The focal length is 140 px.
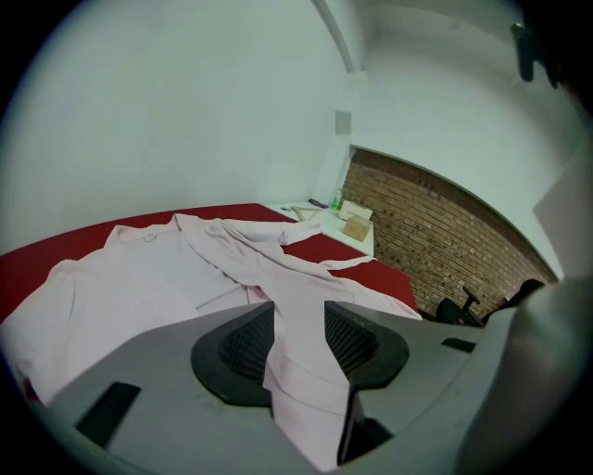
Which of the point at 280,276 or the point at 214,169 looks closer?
the point at 280,276

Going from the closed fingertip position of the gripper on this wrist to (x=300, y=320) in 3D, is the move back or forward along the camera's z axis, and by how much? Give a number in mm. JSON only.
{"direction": "forward", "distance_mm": 86}

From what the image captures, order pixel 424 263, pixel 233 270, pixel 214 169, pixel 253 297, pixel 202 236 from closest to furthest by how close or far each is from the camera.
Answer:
pixel 253 297 → pixel 233 270 → pixel 202 236 → pixel 214 169 → pixel 424 263

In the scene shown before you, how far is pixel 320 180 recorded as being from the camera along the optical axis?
1272 millimetres

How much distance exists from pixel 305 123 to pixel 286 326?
102.9cm

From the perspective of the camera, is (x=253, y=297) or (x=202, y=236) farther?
(x=202, y=236)

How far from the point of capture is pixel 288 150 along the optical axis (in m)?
0.77

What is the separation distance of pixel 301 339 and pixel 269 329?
114mm

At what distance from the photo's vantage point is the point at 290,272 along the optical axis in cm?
28.8

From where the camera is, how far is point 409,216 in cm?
115.1

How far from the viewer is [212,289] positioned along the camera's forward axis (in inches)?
7.75

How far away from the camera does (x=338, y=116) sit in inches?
38.37

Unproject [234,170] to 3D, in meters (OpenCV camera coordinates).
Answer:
(-0.277, -0.279, 0.542)

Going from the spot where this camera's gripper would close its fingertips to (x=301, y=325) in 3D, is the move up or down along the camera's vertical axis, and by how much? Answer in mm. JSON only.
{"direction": "down", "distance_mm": 83}

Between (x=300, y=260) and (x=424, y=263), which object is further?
(x=424, y=263)

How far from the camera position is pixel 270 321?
3.56 inches

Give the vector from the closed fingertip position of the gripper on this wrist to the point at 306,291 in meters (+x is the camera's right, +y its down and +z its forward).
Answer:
(0.005, 0.054, 0.142)

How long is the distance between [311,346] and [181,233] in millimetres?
372

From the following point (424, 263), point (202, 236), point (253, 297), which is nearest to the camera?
point (253, 297)

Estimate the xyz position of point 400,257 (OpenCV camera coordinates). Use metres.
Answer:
(1.056, 0.236, 1.261)

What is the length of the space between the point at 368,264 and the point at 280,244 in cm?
30.5

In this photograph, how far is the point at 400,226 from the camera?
1209 mm

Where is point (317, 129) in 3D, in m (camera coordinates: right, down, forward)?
(0.135, -0.782, 0.891)

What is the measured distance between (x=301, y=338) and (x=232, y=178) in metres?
0.62

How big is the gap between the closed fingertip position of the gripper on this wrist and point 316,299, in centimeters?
15.1

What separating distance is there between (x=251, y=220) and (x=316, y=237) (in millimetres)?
255

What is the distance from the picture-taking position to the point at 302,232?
1.685ft
